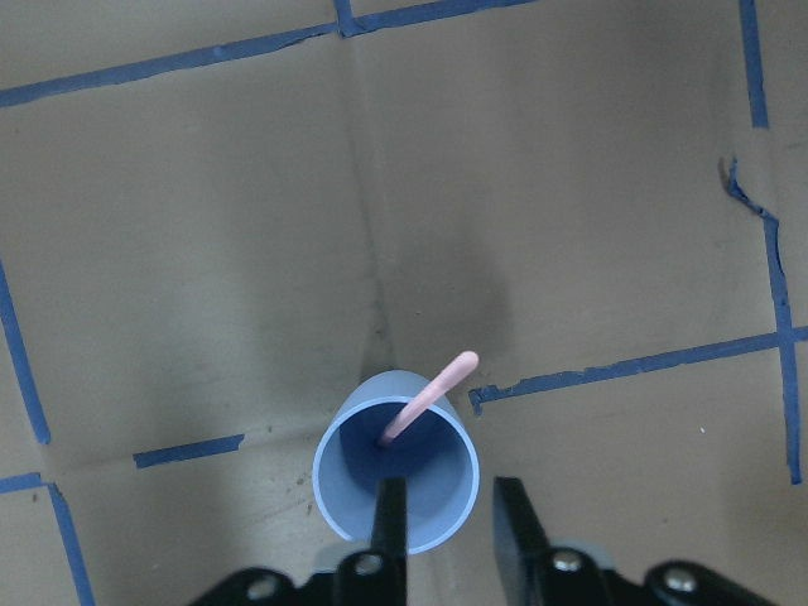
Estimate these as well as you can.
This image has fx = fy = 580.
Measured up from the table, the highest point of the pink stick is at 97 millimeters.
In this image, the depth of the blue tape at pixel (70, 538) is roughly 386 millimeters.
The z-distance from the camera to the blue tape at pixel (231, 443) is 380 millimeters.
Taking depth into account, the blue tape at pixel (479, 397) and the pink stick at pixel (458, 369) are 73 millimeters apart.
